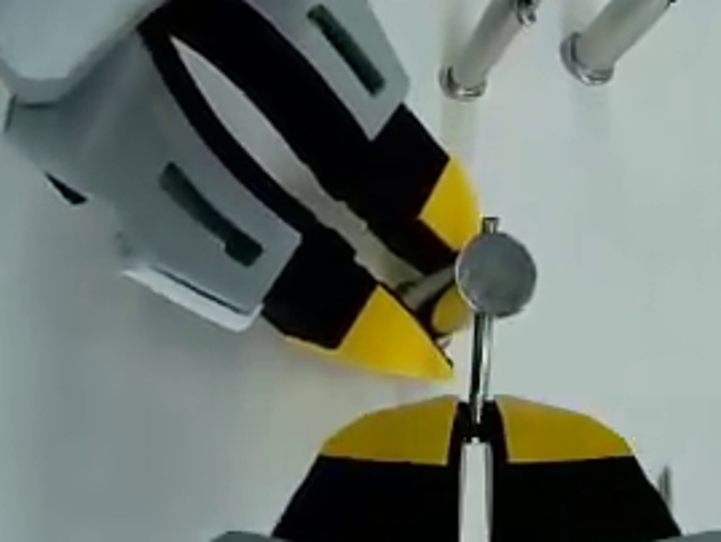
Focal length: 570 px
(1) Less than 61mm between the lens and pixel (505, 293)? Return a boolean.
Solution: False
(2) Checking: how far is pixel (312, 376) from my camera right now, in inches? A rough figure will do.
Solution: 7in
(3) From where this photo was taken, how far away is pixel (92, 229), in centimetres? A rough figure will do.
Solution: 17cm
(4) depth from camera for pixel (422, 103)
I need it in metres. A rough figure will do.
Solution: 0.20m
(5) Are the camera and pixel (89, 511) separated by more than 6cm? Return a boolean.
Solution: True
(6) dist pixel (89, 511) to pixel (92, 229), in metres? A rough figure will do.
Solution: 0.09m
